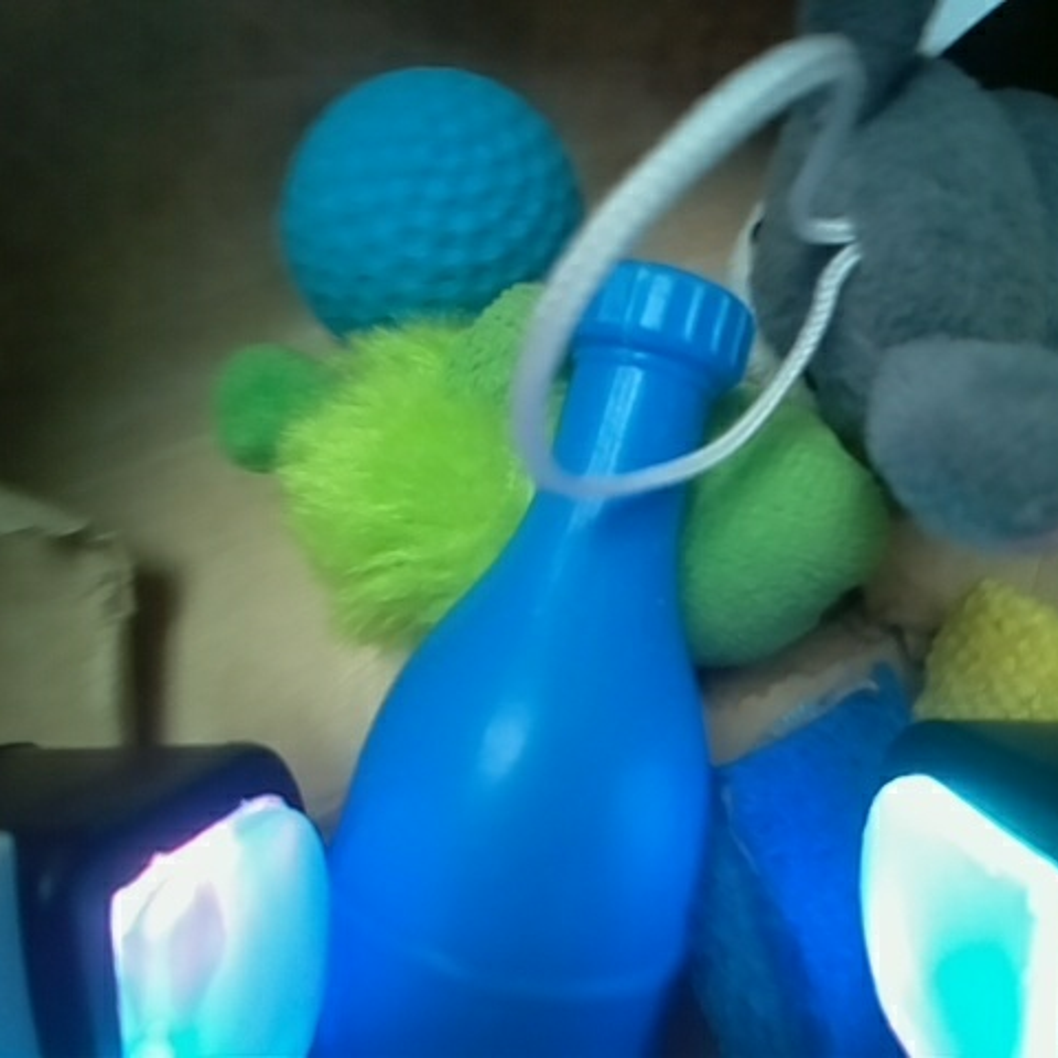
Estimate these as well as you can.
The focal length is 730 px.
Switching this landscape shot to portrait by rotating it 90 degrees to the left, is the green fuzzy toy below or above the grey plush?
below
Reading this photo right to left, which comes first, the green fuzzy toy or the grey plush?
the grey plush
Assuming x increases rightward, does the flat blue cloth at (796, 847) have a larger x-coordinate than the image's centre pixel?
yes
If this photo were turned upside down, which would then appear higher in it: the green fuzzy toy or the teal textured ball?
the green fuzzy toy
